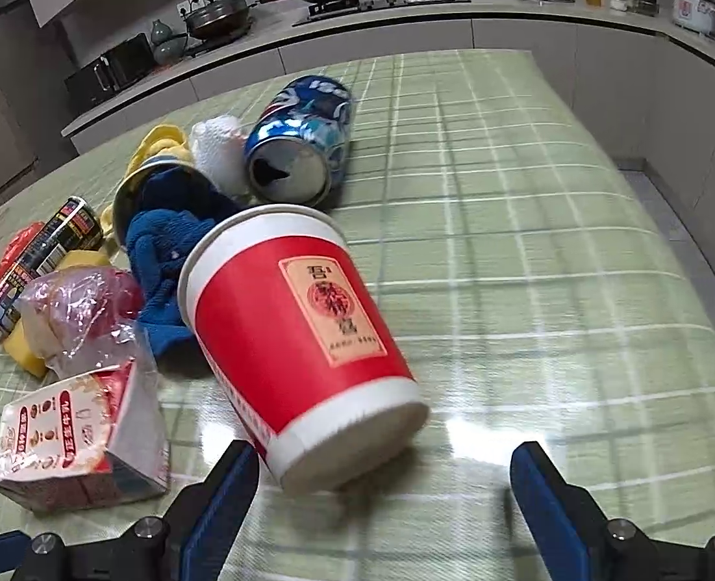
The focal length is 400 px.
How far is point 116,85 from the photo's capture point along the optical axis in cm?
170.9

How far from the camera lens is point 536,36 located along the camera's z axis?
4.174 feet

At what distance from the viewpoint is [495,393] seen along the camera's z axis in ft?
0.474

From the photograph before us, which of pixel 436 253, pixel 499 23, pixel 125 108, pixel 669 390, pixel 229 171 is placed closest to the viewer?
pixel 669 390

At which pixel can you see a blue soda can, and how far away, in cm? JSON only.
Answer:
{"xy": [301, 146], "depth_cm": 21.7}

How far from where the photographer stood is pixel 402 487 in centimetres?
12.8

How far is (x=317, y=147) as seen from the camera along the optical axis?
21.9 centimetres

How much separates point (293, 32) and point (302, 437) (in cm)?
174.1

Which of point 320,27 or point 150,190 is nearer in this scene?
point 150,190

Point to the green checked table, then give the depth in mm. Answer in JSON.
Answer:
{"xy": [541, 281], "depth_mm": 177}

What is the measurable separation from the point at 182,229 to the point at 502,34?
1.636 metres

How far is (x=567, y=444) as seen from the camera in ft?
0.403

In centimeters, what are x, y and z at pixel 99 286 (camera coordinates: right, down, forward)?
(-13.9, -0.7, 18.3)

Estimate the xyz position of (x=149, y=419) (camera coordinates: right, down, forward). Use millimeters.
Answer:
(-95, 55, 155)

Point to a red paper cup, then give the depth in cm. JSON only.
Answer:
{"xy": [301, 334], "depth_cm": 10.7}

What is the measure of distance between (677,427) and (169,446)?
21.8 centimetres

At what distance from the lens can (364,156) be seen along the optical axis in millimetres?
293

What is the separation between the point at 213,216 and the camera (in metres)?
0.225

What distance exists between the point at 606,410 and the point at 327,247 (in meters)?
0.120

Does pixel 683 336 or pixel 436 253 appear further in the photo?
pixel 436 253
